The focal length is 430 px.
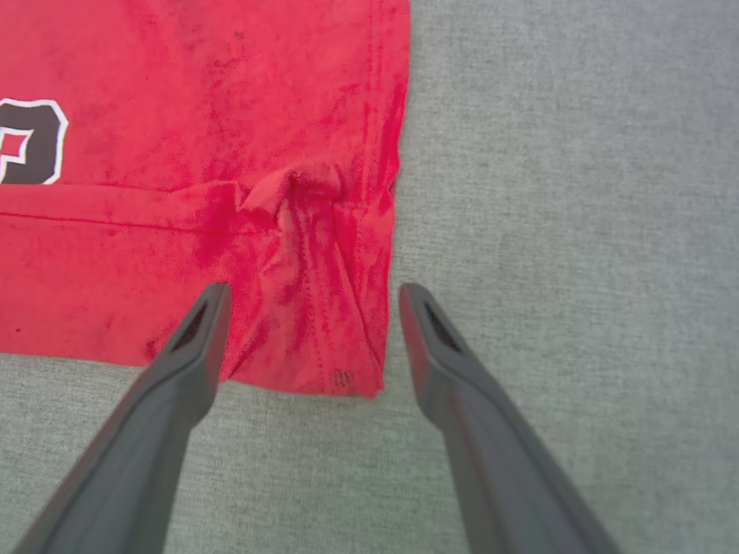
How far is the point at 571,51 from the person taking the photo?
193 millimetres

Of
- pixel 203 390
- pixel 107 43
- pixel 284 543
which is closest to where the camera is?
pixel 203 390

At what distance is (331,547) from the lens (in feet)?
0.487

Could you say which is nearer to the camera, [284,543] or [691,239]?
[284,543]

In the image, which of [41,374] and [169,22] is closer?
[41,374]

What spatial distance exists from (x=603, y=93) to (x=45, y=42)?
251 millimetres

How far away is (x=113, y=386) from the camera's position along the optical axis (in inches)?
5.87

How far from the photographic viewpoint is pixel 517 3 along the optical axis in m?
0.198

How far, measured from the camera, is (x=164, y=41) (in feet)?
0.586

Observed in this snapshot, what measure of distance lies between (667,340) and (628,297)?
2.1cm

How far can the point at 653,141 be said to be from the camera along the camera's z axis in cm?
18.6

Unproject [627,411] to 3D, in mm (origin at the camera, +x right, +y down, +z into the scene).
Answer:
(91, 48, 163)

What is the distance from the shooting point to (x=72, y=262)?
15.1cm

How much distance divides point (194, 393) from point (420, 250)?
10.8 cm

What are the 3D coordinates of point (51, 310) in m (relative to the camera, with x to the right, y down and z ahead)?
(-0.123, 0.013, 0.148)

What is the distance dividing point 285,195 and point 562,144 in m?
0.114

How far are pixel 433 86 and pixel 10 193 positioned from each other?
0.602 feet

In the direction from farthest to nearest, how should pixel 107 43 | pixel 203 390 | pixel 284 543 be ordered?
pixel 107 43 > pixel 284 543 > pixel 203 390

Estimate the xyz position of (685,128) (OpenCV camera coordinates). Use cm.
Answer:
(12.9, -6.2, 18.9)

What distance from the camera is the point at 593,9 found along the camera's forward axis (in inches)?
7.91

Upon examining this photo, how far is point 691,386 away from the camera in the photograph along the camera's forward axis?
0.167 metres

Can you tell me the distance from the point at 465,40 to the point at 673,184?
0.103 meters

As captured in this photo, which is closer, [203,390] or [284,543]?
[203,390]
